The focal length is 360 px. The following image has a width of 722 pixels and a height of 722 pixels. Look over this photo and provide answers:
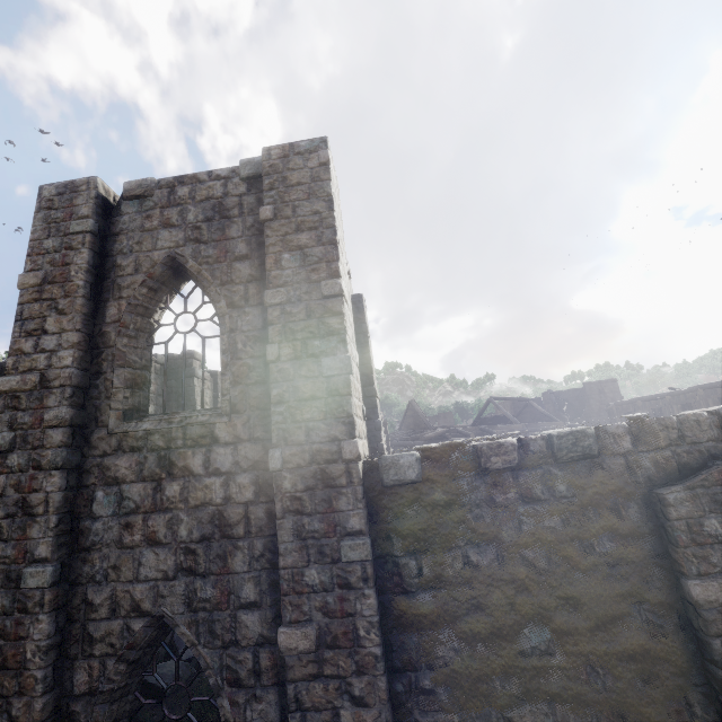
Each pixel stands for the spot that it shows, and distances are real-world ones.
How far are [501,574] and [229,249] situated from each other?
698 cm

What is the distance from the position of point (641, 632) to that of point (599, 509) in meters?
1.53

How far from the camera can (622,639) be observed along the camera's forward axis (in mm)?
4730

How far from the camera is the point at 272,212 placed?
6.48m

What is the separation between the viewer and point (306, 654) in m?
4.75

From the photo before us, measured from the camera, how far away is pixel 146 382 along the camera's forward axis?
6695 millimetres

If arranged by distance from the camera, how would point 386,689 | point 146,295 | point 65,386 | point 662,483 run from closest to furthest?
point 386,689
point 662,483
point 65,386
point 146,295

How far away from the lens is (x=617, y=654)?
4695mm

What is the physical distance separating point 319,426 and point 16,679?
5383mm

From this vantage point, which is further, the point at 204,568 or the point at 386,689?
the point at 204,568

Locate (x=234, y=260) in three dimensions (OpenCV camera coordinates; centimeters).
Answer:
(-237, -189, 674)

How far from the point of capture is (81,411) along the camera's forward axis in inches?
242

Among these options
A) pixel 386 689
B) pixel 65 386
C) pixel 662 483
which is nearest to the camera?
pixel 386 689

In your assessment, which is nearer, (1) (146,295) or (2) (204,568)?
(2) (204,568)

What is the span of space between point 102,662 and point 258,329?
17.7 ft

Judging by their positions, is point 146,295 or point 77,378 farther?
point 146,295

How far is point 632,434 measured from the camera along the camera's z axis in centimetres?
533

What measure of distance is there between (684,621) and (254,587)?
582 cm

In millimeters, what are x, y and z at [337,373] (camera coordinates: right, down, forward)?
(-361, 203, 5641)

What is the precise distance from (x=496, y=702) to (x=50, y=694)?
6.11 metres

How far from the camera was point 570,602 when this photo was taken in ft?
16.0

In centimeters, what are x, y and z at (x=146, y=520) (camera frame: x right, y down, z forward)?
(-337, 251, 567)

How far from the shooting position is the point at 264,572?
5336 mm
